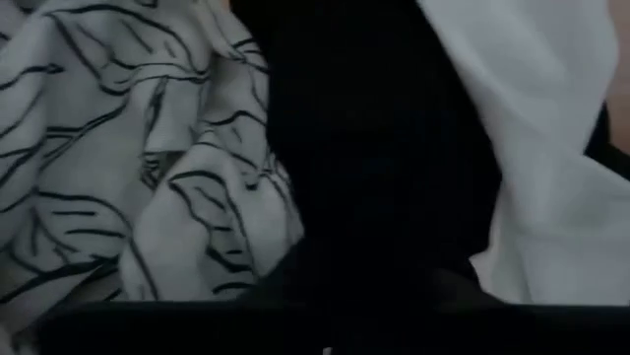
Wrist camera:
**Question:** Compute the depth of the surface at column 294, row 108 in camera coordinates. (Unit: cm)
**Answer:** 13.1 cm

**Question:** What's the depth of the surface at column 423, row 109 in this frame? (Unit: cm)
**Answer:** 13.5 cm

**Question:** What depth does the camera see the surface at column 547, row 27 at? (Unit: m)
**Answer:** 0.147 m

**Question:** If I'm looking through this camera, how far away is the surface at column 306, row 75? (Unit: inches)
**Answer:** 5.4 in

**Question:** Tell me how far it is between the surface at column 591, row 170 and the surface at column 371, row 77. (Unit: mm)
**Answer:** 115 mm

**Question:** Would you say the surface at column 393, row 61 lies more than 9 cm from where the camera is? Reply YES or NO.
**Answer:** YES

